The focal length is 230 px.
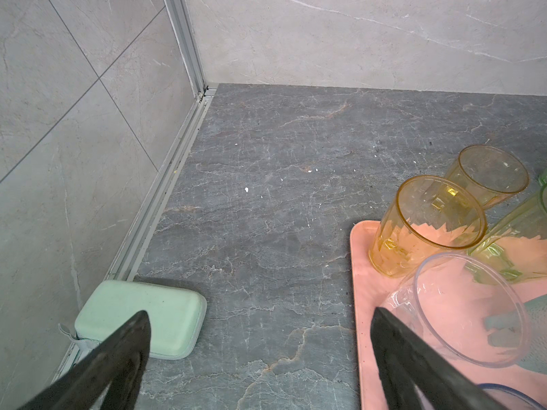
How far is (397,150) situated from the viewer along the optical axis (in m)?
0.477

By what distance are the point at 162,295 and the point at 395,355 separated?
305mm

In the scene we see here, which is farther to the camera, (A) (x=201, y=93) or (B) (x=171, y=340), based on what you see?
(A) (x=201, y=93)

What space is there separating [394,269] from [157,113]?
539 millimetres

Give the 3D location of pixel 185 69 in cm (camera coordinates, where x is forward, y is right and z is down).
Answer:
(59.0, -23.7, -33.9)

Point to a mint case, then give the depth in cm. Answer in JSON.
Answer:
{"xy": [169, 318], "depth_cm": 28.9}

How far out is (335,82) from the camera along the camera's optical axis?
0.600 metres

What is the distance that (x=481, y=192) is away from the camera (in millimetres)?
330

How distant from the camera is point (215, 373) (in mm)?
300

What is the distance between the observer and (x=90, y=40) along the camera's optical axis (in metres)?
0.322

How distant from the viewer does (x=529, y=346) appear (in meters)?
0.188

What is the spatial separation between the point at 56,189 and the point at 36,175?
0.104 feet

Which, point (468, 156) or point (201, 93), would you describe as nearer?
point (468, 156)

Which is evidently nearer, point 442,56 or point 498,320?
point 498,320

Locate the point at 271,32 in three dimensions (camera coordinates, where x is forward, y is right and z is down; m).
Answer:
(0.532, -0.006, -0.383)

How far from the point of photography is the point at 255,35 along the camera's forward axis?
542 millimetres

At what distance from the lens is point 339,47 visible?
0.538m

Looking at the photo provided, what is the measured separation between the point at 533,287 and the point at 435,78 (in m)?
0.454
